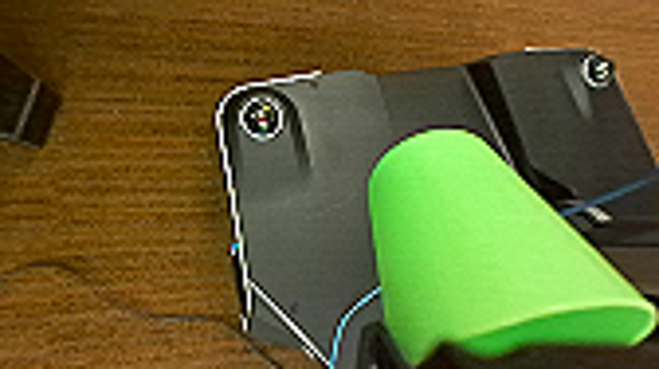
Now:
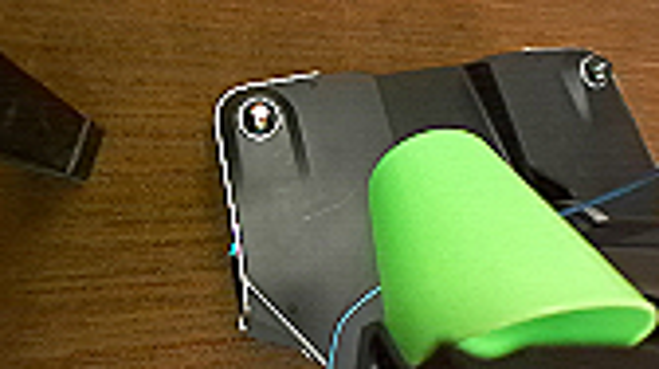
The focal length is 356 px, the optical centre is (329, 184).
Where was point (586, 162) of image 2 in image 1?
[588, 161]
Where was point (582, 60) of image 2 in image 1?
[583, 60]
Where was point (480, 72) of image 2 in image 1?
[481, 72]
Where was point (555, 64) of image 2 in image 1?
[556, 64]
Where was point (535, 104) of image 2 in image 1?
[536, 101]
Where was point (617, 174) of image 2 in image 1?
[620, 174]
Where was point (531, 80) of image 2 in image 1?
[532, 78]
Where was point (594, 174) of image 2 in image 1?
[596, 173]
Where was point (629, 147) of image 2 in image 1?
[632, 147]
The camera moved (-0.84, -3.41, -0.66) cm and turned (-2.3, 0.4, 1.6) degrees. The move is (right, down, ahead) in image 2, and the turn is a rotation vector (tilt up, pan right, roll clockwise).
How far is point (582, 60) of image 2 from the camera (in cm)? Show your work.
In image 1: (583, 60)
Lens distortion: small
Corrected for the turn = (583, 60) rotated by (2.3, -0.4, -1.6) degrees = (579, 37)
Disparity in y = 37 - 60 = -23 px
Pixels from centre = 37 - 184 = -147 px
Depth = (focal length * move down - pixels from centre * move ahead) / disparity = (356 * (-3.41) - (-147) * (-0.66)) / (-23) = (-1213.96 - 97.02) / (-23) = -1310.98 / (-23) = 57.0 cm
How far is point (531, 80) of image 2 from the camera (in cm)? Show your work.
In image 1: (532, 78)
Lens distortion: small
Corrected for the turn = (532, 78) rotated by (2.3, -0.4, -1.6) degrees = (528, 57)
Disparity in y = 57 - 80 = -23 px
Pixels from centre = 57 - 184 = -127 px
Depth = (focal length * move down - pixels from centre * move ahead) / disparity = (356 * (-3.41) - (-127) * (-0.66)) / (-23) = (-1213.96 - 83.82) / (-23) = -1297.78 / (-23) = 56.4 cm
